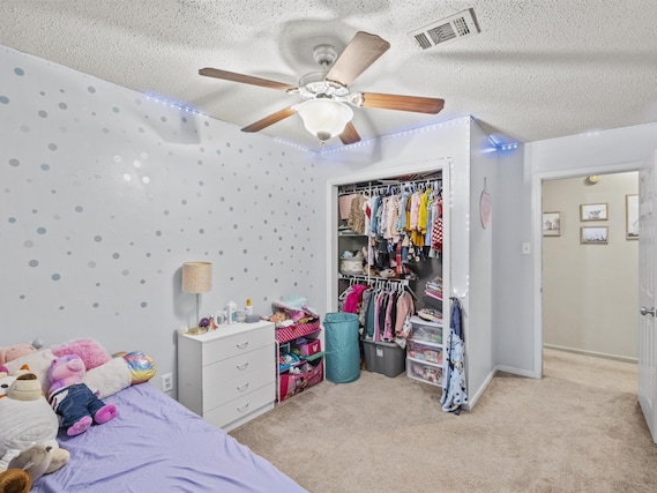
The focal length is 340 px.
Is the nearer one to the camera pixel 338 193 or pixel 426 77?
pixel 426 77

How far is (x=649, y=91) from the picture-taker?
2.26 meters

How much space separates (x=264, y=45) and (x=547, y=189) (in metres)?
3.96

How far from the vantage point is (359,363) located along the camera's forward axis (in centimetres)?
346

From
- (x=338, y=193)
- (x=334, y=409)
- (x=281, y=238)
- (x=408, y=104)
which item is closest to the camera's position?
(x=408, y=104)

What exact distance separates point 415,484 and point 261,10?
253 centimetres

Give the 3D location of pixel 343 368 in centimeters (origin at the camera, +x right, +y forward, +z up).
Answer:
(15, 329, -117)

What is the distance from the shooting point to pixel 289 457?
216 cm

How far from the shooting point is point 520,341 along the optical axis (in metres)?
3.51

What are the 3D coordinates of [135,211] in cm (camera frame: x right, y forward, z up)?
(-132, 239, 24)

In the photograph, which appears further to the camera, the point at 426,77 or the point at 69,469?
the point at 426,77

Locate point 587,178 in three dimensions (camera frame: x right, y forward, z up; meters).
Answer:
(3.04, 3.98, 0.80)

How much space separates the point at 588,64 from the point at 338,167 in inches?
86.3

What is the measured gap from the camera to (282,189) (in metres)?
3.39

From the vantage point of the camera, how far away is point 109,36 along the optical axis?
1778mm

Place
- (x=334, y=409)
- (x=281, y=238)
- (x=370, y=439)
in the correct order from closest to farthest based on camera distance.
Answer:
(x=370, y=439) → (x=334, y=409) → (x=281, y=238)

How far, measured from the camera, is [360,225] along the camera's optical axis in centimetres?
366

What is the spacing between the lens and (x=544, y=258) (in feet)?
14.0

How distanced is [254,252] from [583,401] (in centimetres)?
311

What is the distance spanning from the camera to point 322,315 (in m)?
3.72

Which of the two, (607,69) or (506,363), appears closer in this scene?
(607,69)

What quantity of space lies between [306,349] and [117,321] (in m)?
1.58

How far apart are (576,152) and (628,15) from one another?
194 cm
